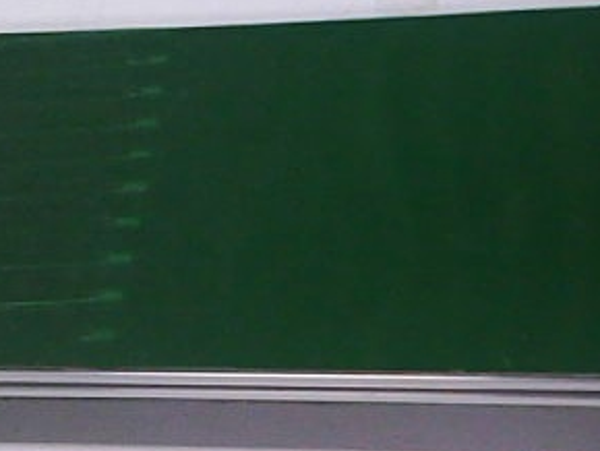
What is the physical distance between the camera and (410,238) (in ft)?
1.077

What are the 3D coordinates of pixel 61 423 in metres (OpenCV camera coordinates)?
(-0.093, 0.077, 0.398)

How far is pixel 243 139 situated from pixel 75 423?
0.430 ft

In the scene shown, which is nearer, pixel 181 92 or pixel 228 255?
pixel 228 255

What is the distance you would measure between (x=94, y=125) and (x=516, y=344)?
0.177 meters

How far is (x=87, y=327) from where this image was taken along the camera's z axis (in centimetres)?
33.7

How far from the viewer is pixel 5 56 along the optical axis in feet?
1.335

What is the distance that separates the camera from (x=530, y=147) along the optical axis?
0.337m

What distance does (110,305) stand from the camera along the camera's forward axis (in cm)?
33.9

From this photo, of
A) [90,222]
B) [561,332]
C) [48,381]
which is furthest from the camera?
[90,222]

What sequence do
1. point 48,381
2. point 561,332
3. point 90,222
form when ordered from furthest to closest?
1. point 90,222
2. point 48,381
3. point 561,332

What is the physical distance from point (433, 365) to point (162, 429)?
0.131 metres

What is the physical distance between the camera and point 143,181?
363mm

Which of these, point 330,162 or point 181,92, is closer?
point 330,162

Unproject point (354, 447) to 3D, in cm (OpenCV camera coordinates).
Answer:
(2.0, 8.2, 36.8)

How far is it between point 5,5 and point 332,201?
10.28 inches

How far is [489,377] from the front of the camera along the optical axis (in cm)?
29.9

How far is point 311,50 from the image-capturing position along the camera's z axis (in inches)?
14.87

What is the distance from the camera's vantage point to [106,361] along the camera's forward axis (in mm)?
329

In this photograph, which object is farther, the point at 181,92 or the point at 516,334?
the point at 181,92

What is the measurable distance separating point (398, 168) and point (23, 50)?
0.160m

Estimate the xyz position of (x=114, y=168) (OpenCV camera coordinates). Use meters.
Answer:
(-0.066, -0.020, 0.368)

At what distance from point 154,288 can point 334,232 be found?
0.063 m
